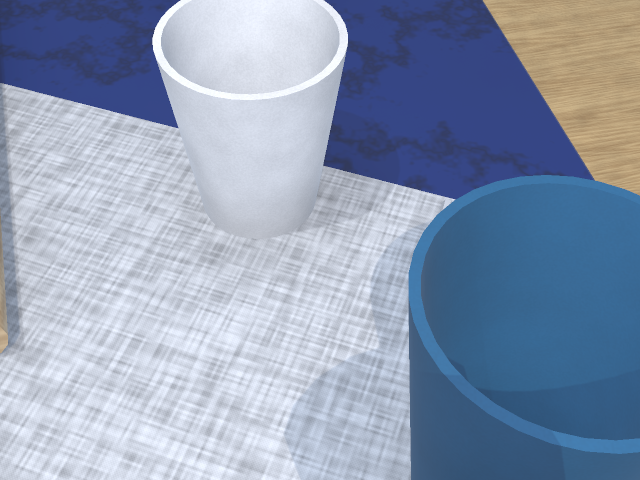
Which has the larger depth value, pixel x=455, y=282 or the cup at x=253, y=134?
the cup at x=253, y=134
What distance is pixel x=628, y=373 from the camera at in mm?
243 mm
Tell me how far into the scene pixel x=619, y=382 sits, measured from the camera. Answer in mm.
248 mm
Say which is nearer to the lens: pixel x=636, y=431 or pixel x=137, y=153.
pixel x=636, y=431
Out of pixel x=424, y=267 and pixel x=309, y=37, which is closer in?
pixel x=424, y=267
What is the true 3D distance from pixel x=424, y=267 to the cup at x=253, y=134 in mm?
115 mm
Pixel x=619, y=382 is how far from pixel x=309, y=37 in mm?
175 mm
